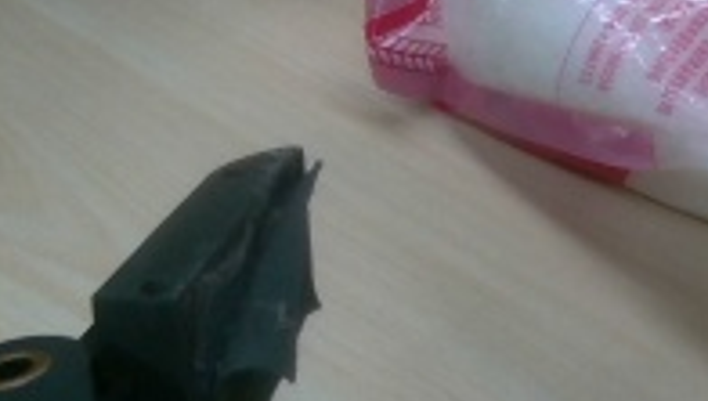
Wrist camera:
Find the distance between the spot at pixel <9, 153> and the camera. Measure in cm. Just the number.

22.1

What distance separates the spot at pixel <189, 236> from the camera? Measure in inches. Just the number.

3.1

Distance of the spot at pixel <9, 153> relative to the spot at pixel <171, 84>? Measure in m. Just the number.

0.044

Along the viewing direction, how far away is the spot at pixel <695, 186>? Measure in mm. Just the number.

171

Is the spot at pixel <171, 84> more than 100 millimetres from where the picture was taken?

yes

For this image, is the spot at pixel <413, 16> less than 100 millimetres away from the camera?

no

